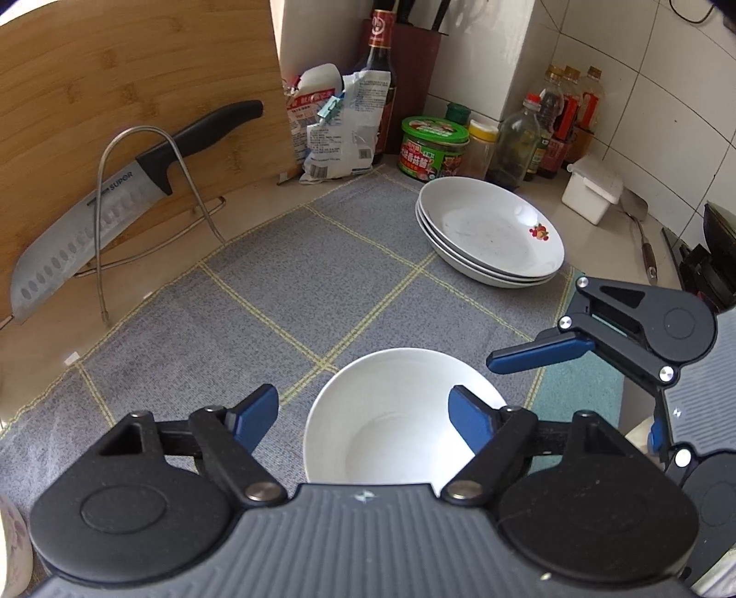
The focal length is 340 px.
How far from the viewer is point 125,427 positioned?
8.0 centimetres

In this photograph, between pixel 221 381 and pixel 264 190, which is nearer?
pixel 221 381

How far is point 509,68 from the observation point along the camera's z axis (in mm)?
419

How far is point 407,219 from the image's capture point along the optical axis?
416 mm

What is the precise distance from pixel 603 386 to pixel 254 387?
0.33 meters

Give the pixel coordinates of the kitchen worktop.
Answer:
[152,271]

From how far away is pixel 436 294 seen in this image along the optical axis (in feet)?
1.10

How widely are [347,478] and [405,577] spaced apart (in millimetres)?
115

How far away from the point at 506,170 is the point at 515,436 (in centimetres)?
54.9

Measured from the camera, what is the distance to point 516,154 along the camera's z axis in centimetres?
48.9

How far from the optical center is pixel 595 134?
2.287 ft

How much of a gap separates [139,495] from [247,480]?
0.02 metres

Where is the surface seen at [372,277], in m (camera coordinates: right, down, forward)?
(0.008, -0.031, 0.336)

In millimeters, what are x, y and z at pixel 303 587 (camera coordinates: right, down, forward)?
(-8, 37, 34)

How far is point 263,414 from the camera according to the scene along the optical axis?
0.12 metres

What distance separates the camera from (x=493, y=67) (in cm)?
43.4

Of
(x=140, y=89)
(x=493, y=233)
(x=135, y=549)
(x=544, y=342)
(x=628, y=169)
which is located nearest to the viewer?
(x=135, y=549)

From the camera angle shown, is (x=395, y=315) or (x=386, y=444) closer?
(x=386, y=444)
